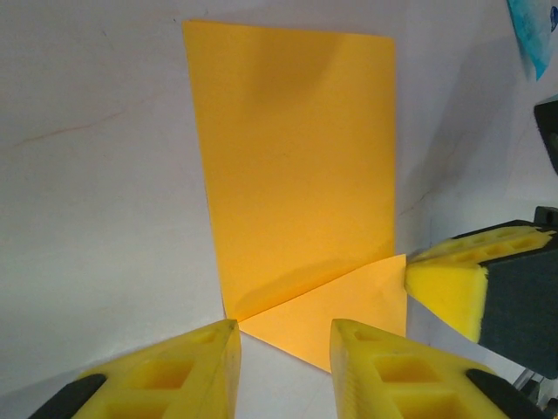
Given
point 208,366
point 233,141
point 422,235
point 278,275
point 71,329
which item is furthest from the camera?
point 422,235

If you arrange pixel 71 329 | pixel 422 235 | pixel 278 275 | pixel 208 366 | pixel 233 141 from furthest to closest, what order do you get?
pixel 422 235 > pixel 278 275 > pixel 233 141 > pixel 71 329 > pixel 208 366

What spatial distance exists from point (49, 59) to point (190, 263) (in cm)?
6.7

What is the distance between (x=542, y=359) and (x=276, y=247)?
0.400ft

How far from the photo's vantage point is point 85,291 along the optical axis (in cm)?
9.3

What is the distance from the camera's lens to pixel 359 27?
0.493 feet

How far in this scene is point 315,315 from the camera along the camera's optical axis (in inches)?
6.04

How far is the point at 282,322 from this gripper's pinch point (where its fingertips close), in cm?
5.0

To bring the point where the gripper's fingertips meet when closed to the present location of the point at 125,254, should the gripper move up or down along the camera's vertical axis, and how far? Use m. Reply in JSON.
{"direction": "up", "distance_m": 0.022}

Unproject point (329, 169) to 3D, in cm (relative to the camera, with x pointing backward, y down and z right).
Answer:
(-14.9, -1.7, 2.1)

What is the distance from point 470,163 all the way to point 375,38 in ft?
0.431

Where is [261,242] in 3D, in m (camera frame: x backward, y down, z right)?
(-0.130, 0.013, -0.007)

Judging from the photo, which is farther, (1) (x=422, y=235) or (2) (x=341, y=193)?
(1) (x=422, y=235)

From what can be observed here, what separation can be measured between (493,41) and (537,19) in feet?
0.216

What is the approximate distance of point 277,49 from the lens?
124mm

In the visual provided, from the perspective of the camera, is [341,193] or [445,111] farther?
[445,111]

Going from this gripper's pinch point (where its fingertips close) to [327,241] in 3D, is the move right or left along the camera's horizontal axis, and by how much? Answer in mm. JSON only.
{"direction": "right", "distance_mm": 20}

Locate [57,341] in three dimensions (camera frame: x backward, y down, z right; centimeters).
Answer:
(-9.0, 3.5, -5.9)

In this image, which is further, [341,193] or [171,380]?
[341,193]

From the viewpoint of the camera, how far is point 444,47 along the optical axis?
199 millimetres

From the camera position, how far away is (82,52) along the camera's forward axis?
8.6 cm

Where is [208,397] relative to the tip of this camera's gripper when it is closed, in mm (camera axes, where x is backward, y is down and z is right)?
(33, -1, -14)

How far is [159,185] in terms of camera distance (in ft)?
0.337

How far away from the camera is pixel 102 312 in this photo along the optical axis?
97mm

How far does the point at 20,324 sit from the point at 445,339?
0.851 feet

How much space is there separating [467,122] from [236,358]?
221mm

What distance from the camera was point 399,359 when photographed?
71 millimetres
